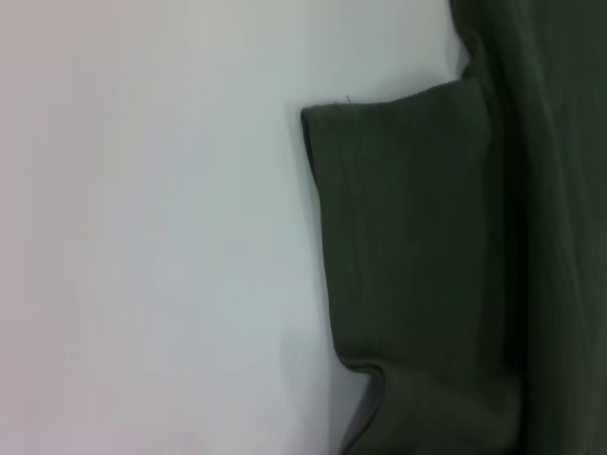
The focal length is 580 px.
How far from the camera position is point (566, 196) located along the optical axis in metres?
0.244

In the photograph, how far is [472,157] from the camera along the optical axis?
239mm

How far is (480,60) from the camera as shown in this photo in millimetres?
251

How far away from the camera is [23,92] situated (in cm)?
17.5

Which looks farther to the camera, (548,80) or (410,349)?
(548,80)

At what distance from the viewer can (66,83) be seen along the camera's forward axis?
0.593ft

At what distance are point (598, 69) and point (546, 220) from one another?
0.353 ft

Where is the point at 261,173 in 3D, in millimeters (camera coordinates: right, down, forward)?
(-13, -20, 202)

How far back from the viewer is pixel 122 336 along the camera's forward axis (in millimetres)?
171

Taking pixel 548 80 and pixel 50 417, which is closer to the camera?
pixel 50 417

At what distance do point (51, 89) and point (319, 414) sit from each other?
13.3 cm

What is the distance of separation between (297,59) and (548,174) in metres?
0.111

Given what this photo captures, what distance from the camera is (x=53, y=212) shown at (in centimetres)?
17.1

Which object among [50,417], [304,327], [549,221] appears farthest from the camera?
[549,221]

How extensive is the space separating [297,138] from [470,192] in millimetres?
77

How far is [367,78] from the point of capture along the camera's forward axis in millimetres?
231

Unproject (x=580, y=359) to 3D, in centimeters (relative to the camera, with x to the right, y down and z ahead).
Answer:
(10.5, 4.8, 21.6)

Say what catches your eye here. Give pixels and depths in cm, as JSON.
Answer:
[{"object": "sleeve", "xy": [408, 228], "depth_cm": 22.0}]
